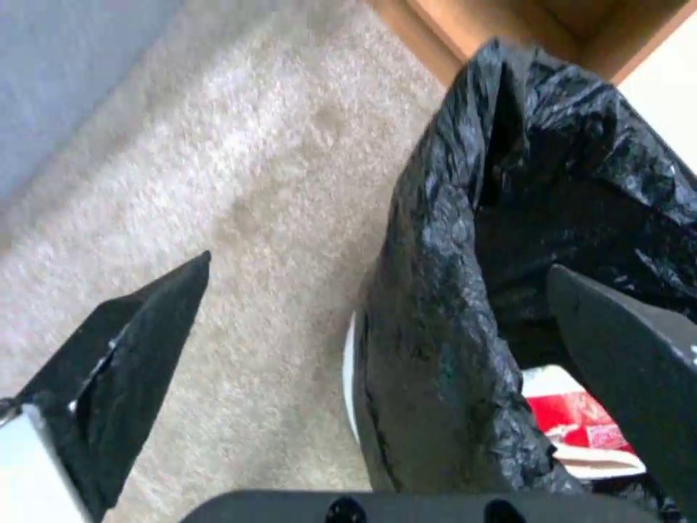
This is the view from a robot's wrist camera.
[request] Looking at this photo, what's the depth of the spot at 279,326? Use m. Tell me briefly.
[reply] Around 0.412m.
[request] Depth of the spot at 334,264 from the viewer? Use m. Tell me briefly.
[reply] Approximately 0.461m.
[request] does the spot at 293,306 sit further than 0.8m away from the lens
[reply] No.
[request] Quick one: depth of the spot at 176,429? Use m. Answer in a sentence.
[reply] The camera is 0.346m from the spot at 176,429.
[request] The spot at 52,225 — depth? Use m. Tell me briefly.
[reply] 0.358m.
